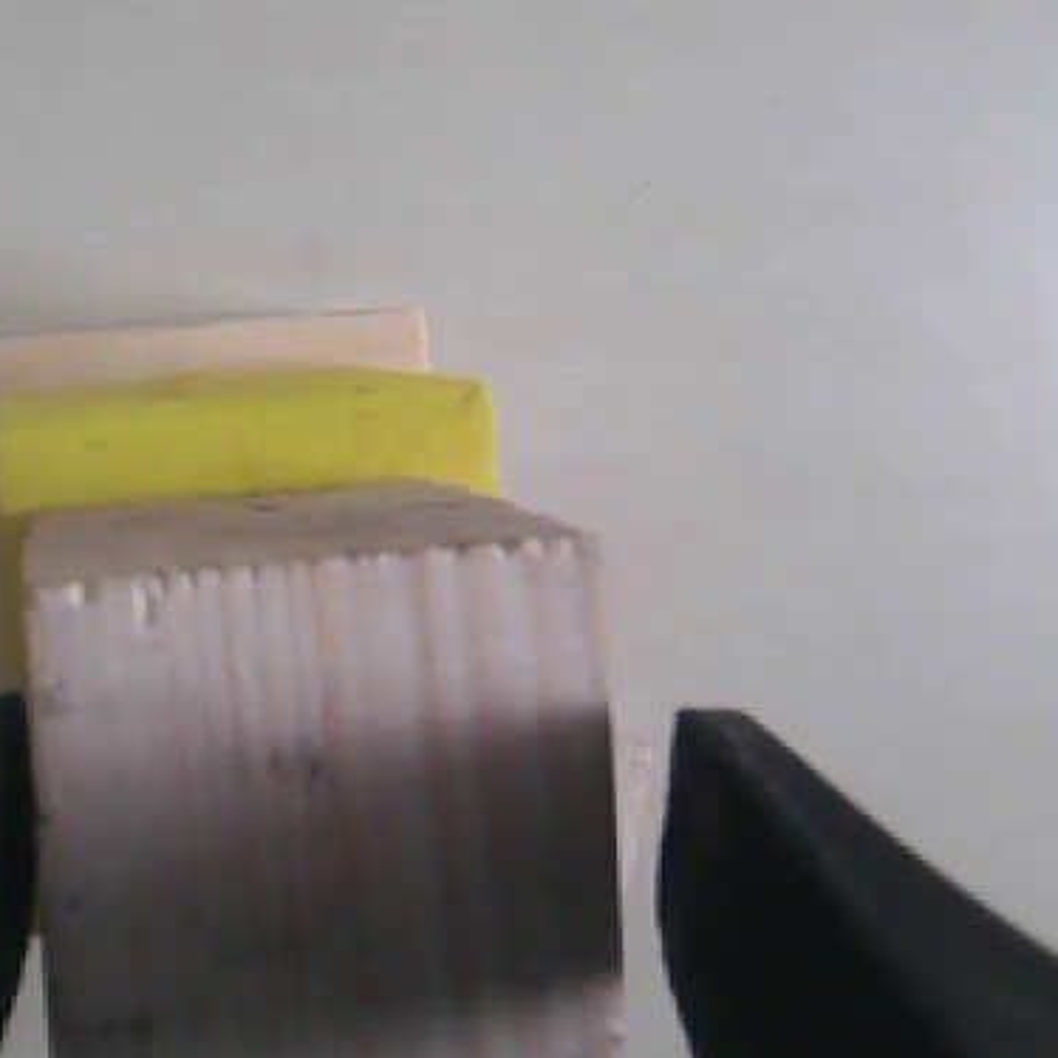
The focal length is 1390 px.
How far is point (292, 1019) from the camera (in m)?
0.116
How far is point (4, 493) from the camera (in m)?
0.155
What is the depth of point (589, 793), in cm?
12.1
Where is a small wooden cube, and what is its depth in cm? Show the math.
Position in the image: (321, 708)
Opposite edges: (44, 844), (611, 808)
Size in the image = sqrt((611 - 44)^2 + (844 - 808)^2) = 568 px
True size: about 4.8 cm
Distance = focal length * true size / size in the image = 1390 * 4.8 / 568 = 11.7 cm
